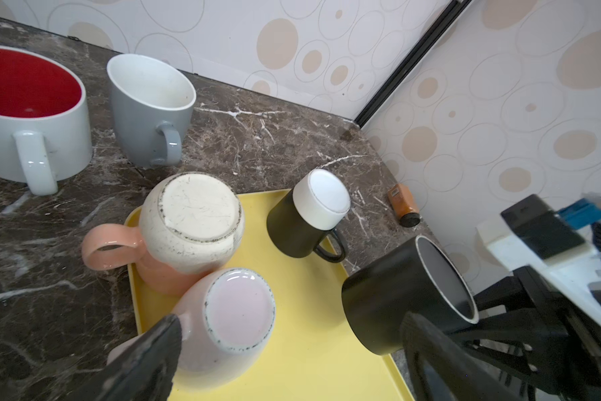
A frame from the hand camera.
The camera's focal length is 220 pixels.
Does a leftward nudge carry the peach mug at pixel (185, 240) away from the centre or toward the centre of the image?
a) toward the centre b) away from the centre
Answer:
b
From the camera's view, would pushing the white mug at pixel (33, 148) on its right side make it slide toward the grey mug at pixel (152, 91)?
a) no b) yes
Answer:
a
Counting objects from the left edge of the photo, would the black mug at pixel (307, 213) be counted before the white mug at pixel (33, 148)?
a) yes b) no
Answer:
b
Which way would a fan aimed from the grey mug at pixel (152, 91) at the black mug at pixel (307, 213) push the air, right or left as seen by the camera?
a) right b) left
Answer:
a
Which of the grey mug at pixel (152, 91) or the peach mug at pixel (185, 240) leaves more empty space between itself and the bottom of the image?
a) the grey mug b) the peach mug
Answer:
a
